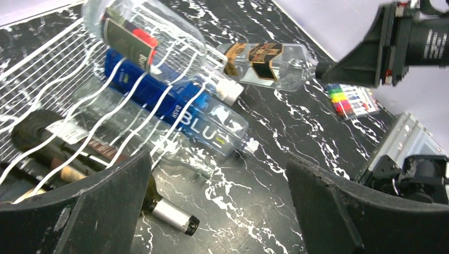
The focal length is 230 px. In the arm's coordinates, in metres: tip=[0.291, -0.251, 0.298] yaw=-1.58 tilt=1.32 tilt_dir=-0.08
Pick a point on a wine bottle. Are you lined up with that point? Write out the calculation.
Wine bottle: pixel (177, 153)
Where the gripper would land if lowered vertically: (172, 205)
Gap right in the picture ≈ -0.001 m
Gap up in the picture ≈ 0.089 m
Picture right, in the arm's axes = (cos(yaw), sin(yaw)) = (cos(-1.58), sin(-1.58)) = (-0.009, -1.000)
Picture up, in the arm's axes = (-sin(yaw), cos(yaw)) = (1.000, -0.009)
Move = gap right * picture right + gap up * picture up = -0.001 * (-0.009, -1.000) + 0.089 * (1.000, -0.009) = (0.089, 0.000) m
Goal = tip + move = (0.291, -0.251) + (0.089, 0.000) = (0.380, -0.251) m
Distance to move = sqrt(0.089^2 + 0.000^2) = 0.089 m
Lined up (within 0.02 m)? 0.089 >= 0.02, so no
